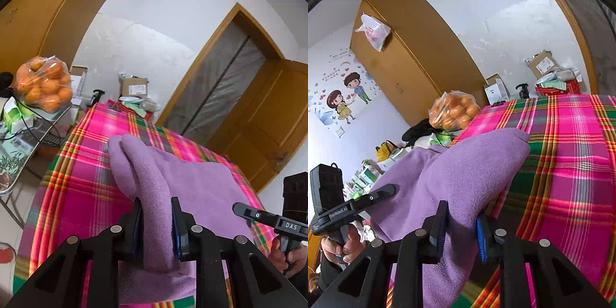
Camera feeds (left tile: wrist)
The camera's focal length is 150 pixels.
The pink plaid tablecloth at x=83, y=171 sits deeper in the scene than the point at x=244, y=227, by 6.1 cm.
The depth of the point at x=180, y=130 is 178.0 cm.
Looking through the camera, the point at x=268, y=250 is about 26.6 cm away.
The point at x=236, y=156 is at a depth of 131.1 cm.
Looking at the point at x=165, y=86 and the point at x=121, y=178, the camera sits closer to the point at x=121, y=178.
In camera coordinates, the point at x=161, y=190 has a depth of 10.3 cm.
